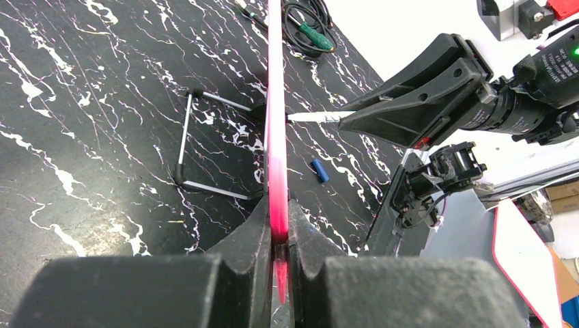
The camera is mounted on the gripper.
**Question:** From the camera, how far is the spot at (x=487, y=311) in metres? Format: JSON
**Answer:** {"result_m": 0.030}

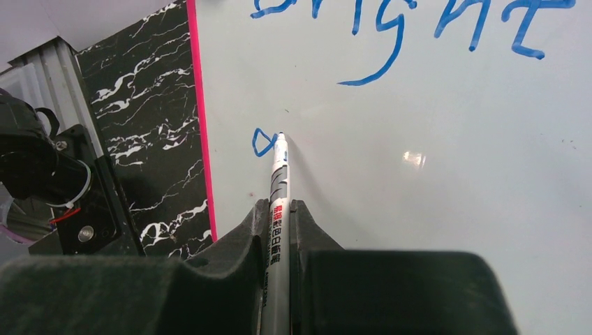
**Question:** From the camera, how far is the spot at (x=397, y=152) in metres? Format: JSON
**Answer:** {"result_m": 0.184}

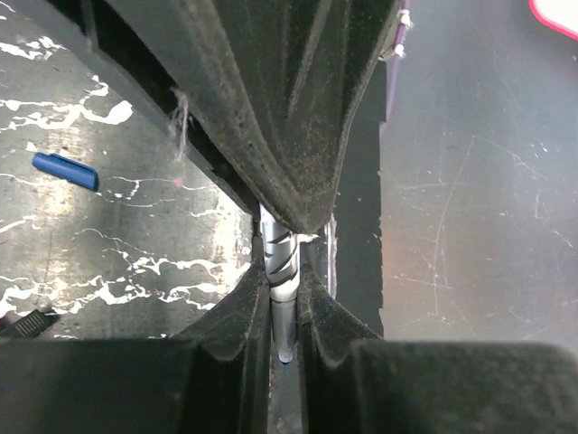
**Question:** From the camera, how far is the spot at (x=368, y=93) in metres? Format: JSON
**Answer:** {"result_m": 0.380}

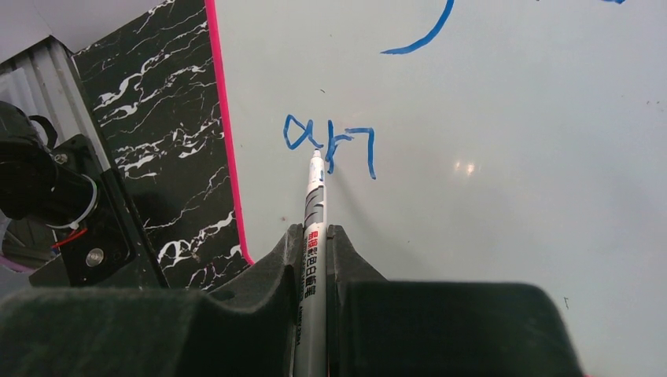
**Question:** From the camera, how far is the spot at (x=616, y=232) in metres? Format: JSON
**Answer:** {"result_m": 0.176}

